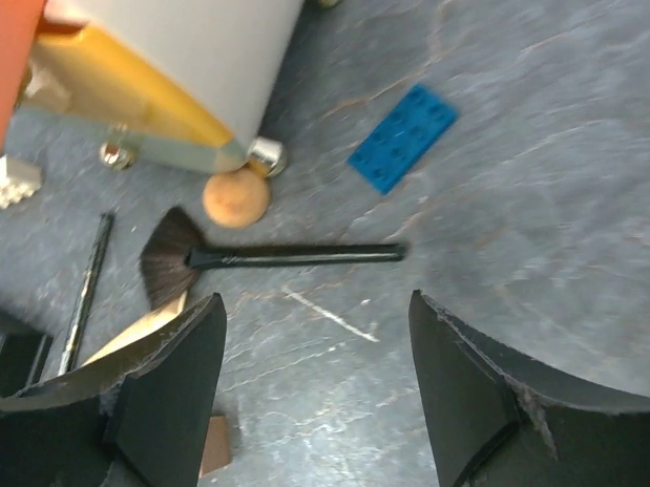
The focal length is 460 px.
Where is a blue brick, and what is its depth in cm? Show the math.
Position in the image: (417, 121)
Edges: (365, 178), (439, 97)
Size in the image = sqrt((439 - 365)^2 + (178 - 97)^2) = 110 px
Real size ≈ 6.3 cm
Depth = focal length * real size / size in the image = 460 * 6.3 / 110 = 26.3 cm
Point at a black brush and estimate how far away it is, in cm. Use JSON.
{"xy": [176, 254], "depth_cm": 31.3}
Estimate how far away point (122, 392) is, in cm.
7.4
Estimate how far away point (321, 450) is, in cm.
26.3
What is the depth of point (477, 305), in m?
0.245
